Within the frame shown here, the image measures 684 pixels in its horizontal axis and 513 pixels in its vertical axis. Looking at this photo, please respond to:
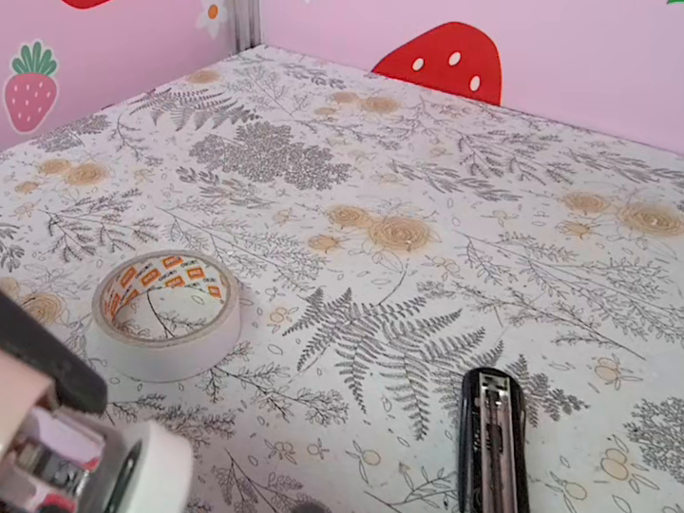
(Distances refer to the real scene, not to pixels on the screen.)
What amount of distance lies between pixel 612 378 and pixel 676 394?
1.10 inches

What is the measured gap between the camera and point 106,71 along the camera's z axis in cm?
71.9

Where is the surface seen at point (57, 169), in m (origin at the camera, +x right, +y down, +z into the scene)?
(-0.267, -0.075, 0.554)

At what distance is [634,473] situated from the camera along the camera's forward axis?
13.65 inches

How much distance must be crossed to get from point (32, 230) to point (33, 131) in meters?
0.247

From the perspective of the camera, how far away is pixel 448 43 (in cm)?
71.7

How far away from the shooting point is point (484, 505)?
293 mm

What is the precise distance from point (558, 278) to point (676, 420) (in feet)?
0.354

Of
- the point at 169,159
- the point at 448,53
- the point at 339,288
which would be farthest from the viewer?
the point at 448,53

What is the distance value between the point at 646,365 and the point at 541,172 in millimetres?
204

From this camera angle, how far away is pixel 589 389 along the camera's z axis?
1.265 feet

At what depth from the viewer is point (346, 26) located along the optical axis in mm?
784

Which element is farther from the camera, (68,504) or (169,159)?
(169,159)

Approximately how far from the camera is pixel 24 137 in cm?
66.1

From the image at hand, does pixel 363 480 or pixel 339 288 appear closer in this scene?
pixel 363 480

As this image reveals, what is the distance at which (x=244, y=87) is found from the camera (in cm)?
70.9

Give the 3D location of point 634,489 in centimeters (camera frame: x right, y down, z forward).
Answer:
(12.3, 9.4, 33.9)

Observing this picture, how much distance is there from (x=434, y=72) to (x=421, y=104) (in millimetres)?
88

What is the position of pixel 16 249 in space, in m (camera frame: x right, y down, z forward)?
(-0.252, -0.003, 0.456)

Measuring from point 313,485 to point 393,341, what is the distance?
0.108 m

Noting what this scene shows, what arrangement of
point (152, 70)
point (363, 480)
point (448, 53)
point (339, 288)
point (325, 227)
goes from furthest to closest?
1. point (152, 70)
2. point (448, 53)
3. point (325, 227)
4. point (339, 288)
5. point (363, 480)

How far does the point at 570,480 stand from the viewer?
341 millimetres

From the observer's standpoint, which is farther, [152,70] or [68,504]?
[152,70]
